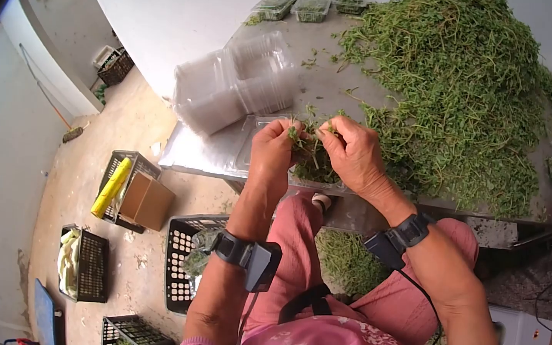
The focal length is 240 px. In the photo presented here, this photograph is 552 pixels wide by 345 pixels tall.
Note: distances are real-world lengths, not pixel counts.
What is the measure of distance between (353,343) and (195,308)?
0.220m

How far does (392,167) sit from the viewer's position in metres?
0.385

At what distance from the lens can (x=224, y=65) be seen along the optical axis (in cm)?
42.0

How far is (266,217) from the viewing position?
1.024 ft

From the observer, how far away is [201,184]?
1379 millimetres

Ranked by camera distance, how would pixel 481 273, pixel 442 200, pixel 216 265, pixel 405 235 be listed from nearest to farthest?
1. pixel 405 235
2. pixel 216 265
3. pixel 442 200
4. pixel 481 273

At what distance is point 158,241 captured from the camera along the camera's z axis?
1.318 m

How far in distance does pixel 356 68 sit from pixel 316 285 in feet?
1.720

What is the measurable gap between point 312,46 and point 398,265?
574mm

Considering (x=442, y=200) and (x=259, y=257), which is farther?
(x=442, y=200)

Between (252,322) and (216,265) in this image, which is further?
(252,322)

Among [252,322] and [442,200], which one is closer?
[442,200]

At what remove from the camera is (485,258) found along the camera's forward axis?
0.753 m

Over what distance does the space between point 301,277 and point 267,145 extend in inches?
12.43

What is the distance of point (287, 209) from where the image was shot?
0.546 meters

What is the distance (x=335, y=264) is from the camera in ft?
3.416

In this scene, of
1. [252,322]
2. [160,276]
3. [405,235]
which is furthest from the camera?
[160,276]

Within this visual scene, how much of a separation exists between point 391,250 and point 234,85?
360 mm

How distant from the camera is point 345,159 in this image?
0.290 meters

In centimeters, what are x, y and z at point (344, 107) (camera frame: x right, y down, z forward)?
(13.8, -13.9, 46.9)

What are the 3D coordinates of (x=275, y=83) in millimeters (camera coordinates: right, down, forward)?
(-4, -161, 407)

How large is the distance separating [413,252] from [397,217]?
59 mm

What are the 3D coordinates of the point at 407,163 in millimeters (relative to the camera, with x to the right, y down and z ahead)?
(238, -20, 385)
